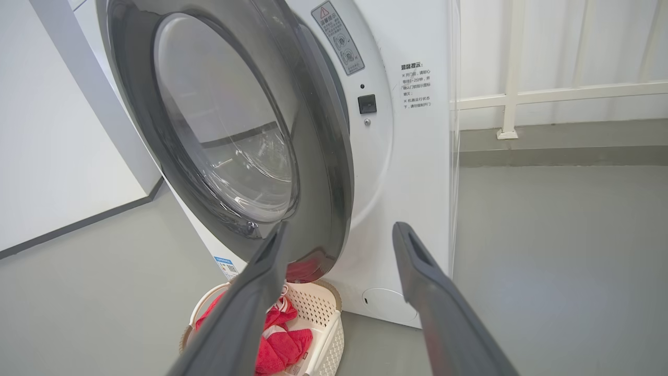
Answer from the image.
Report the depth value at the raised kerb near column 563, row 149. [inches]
Looks like 32.1 inches.
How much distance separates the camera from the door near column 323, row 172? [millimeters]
Close to 216 millimeters.
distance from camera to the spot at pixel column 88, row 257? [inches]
It's 42.8 inches away.
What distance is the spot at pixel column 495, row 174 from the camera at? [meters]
The camera is 0.897 meters from the spot at pixel column 495, row 174.
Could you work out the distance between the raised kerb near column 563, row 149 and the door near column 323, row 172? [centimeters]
About 98.3 centimeters.
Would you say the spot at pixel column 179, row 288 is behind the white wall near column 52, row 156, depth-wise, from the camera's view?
no
